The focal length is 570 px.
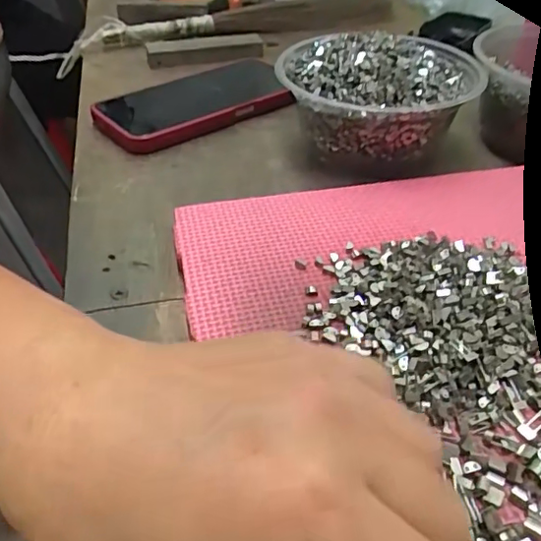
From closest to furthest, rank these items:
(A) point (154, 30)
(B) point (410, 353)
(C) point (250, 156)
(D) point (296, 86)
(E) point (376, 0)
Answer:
1. (B) point (410, 353)
2. (D) point (296, 86)
3. (C) point (250, 156)
4. (A) point (154, 30)
5. (E) point (376, 0)

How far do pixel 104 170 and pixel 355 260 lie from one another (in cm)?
19.9

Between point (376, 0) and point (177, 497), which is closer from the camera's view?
point (177, 497)

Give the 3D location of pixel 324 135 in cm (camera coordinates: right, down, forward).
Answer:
(3.6, -9.0, 37.9)

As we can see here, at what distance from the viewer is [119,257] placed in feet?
1.064

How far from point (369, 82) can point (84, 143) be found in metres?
0.217

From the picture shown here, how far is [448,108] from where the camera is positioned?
0.350 m

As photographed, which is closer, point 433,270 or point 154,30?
point 433,270

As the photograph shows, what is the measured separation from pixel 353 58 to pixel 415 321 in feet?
0.667

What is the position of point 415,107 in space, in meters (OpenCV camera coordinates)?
(0.086, -0.097, 0.339)

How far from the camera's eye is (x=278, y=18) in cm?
63.5

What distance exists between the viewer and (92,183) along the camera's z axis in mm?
382

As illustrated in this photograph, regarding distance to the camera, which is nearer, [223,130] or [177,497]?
[177,497]

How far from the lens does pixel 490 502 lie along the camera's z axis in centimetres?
19.8

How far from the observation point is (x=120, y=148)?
41.9 cm

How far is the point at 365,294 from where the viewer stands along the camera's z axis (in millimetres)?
271

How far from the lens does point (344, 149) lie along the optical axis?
0.377 meters

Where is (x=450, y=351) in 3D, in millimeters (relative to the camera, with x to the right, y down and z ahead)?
(76, 34, 240)

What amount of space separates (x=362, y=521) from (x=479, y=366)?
137 millimetres

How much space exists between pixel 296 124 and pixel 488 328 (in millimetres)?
261

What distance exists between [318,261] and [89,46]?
39.9 cm

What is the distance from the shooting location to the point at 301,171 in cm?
41.3

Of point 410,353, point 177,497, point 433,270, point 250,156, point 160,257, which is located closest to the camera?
point 177,497
